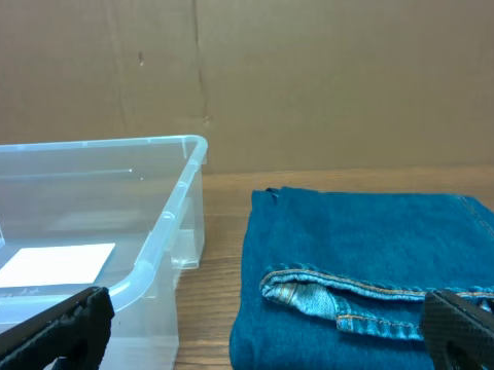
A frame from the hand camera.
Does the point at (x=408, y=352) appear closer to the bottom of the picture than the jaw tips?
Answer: Yes
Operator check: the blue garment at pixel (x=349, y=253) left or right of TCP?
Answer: Right
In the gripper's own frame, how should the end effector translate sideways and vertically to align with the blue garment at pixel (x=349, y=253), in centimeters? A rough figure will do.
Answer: 8 centimeters right, then 13 centimeters down
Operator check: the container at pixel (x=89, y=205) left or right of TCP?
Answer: Left
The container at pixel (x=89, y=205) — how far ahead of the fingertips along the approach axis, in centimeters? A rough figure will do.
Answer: Roughly 31 centimeters
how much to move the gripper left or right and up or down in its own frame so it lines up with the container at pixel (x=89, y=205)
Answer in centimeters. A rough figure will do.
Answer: 24 centimeters left, then 14 centimeters down
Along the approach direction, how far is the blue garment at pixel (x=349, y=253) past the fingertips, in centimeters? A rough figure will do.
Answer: Roughly 20 centimeters
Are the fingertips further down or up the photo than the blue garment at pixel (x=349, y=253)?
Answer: Down
